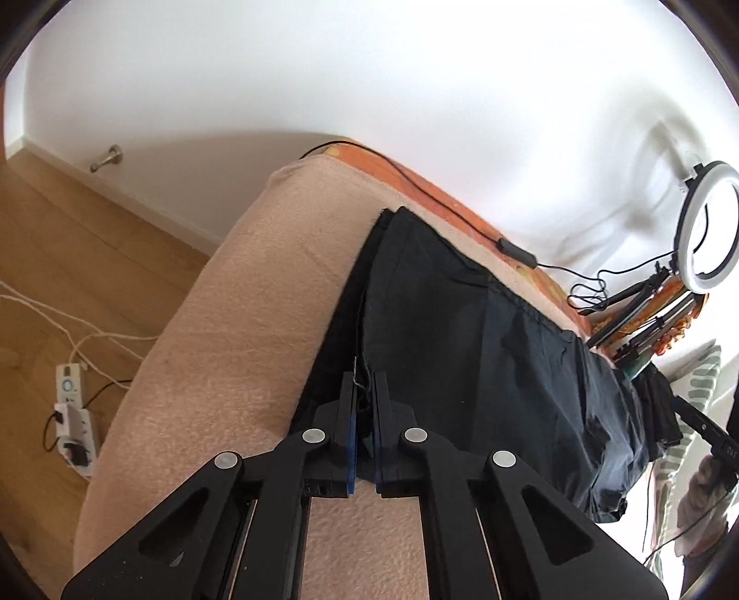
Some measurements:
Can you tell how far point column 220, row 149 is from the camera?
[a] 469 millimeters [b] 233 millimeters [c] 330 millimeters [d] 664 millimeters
c
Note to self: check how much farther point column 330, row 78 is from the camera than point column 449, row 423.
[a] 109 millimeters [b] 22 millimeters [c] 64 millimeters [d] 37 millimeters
a
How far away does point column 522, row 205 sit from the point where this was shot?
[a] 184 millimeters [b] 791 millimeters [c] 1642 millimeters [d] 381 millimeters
d
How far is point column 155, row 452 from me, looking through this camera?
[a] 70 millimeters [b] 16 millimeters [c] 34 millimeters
a
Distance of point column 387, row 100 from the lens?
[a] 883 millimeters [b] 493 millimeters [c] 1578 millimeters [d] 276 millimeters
d
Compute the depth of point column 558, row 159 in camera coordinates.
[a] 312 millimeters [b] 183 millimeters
a
